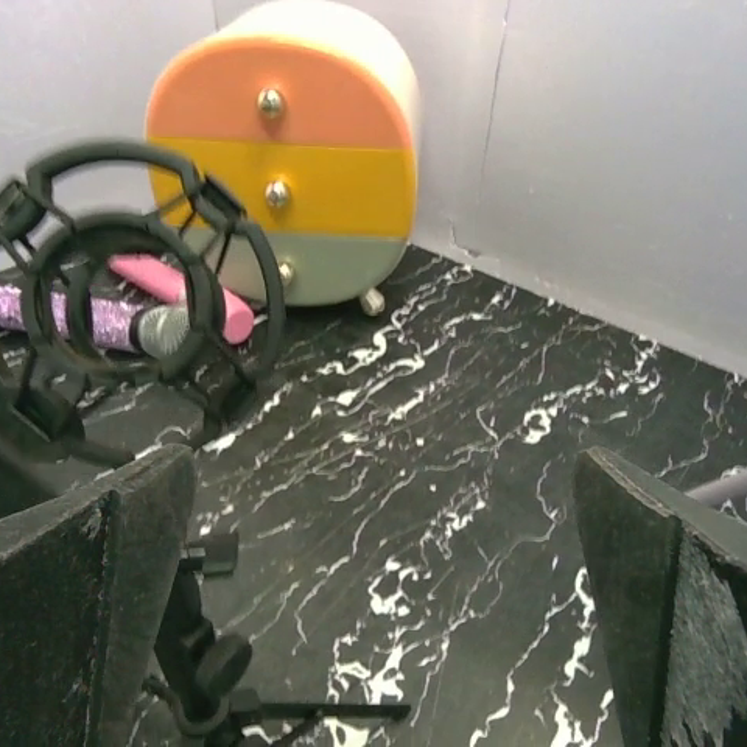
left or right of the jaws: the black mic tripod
left
